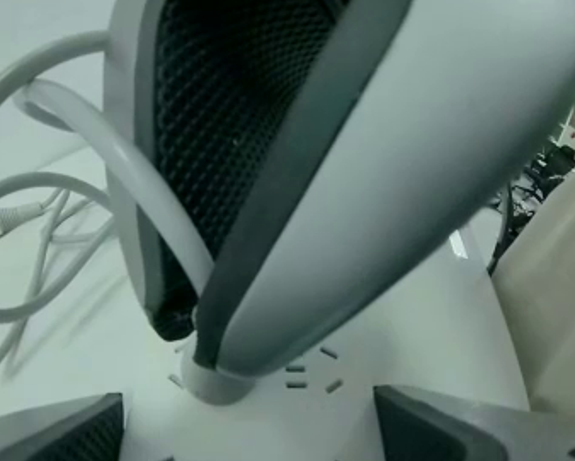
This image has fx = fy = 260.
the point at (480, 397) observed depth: 10.7cm
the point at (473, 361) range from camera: 12.5cm
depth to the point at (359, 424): 6.2cm
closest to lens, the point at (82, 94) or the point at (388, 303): the point at (388, 303)
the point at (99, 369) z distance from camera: 9.4cm
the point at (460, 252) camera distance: 21.0cm
